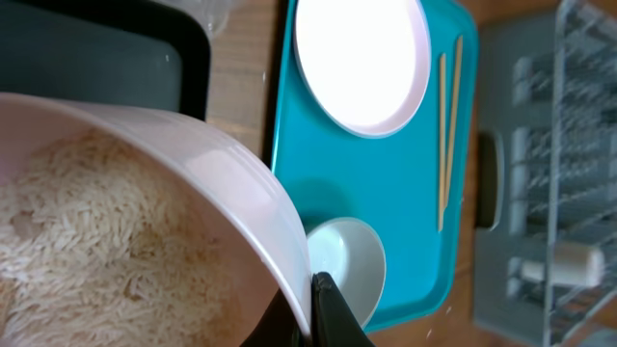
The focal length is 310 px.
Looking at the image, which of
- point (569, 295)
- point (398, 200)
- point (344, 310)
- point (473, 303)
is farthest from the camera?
point (569, 295)

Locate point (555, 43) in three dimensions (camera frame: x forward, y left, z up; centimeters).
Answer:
(39.5, -31.4, 16.7)

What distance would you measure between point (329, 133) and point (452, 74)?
22.8 centimetres

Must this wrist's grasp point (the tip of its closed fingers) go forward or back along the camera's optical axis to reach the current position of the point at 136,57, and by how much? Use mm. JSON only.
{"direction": "forward", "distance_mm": 127}

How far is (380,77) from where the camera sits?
35.4cm

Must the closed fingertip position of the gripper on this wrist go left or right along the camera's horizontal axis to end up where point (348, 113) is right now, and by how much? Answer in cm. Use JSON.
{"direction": "right", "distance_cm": 4.2}

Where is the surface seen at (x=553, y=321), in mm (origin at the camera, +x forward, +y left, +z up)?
(500, -395, -237)

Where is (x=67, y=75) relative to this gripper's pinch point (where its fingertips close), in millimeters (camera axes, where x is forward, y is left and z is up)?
(106, 156, 98)

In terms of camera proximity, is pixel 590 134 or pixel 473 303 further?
pixel 590 134

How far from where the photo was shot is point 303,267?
8.4 centimetres

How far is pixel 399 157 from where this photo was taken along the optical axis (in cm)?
38.4

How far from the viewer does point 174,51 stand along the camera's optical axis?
0.773 feet

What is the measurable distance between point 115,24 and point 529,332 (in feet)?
1.978

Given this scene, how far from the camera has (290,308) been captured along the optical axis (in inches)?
2.66

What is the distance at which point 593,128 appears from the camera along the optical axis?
0.674m

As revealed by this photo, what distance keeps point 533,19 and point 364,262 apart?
39.1 cm

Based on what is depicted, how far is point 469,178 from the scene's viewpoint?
1.579 ft

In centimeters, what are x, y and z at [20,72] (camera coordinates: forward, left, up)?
(18.9, 17.6, 6.2)

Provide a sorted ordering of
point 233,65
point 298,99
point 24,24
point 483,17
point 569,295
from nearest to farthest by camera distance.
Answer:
point 24,24, point 233,65, point 298,99, point 483,17, point 569,295

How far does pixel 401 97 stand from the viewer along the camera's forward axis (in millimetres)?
371

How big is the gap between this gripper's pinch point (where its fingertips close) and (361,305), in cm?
24.7

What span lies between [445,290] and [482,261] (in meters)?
0.100

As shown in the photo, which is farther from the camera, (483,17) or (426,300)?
(483,17)

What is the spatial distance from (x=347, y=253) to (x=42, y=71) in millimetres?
294

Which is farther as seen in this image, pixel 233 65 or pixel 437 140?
pixel 437 140

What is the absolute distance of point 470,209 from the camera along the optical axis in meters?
0.489

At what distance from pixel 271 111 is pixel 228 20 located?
82mm
